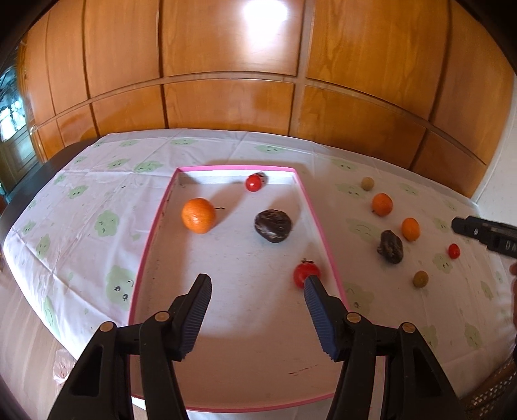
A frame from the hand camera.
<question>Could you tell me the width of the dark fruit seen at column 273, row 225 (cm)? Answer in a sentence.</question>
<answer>Measured across, the dark fruit seen at column 273, row 225 comes to 4.2 centimeters.</answer>
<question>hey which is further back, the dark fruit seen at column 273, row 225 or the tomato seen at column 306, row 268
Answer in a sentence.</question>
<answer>Depth comparison of the dark fruit seen at column 273, row 225 and the tomato seen at column 306, row 268: the farther is the dark fruit.</answer>
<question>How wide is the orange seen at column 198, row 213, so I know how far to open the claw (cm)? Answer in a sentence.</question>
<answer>Edge to edge, the orange seen at column 198, row 213 spans 4.1 centimeters.</answer>
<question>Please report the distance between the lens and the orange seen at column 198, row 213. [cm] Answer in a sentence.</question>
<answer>The distance from the camera to the orange seen at column 198, row 213 is 20.8 centimeters.</answer>
